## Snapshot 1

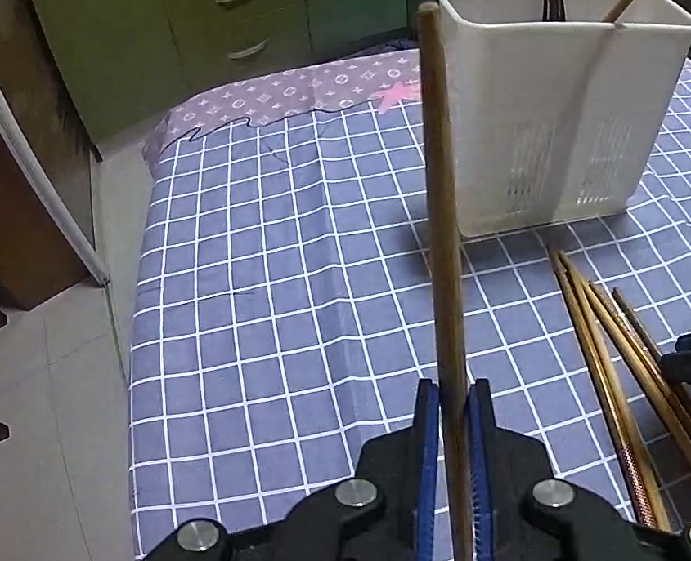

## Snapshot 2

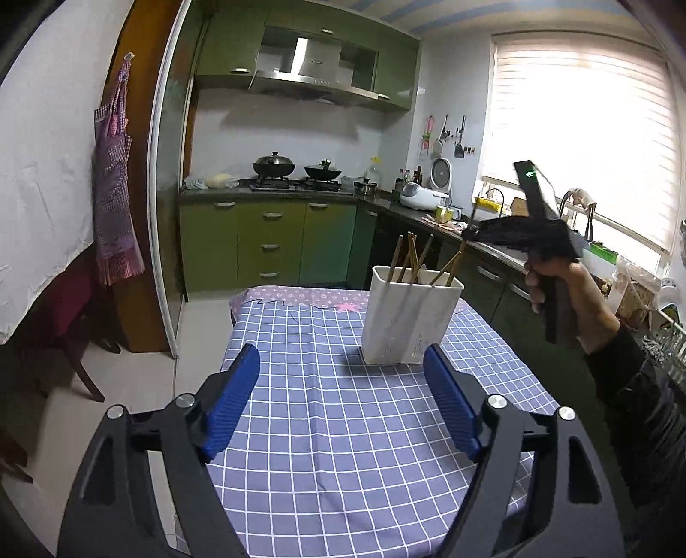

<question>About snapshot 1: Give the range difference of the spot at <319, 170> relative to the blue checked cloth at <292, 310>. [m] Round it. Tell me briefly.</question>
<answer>About 0.08 m further away.</answer>
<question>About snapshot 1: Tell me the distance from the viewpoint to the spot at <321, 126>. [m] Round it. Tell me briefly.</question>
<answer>Maybe 0.43 m.</answer>
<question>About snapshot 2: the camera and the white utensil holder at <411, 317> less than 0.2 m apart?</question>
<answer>nope</answer>
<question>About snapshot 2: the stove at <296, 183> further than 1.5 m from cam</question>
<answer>yep</answer>
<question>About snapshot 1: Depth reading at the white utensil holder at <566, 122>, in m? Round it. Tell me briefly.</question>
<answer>I'd say 0.25 m.</answer>
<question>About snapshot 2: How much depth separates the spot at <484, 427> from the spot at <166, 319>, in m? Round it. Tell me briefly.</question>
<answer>Just about 1.05 m.</answer>
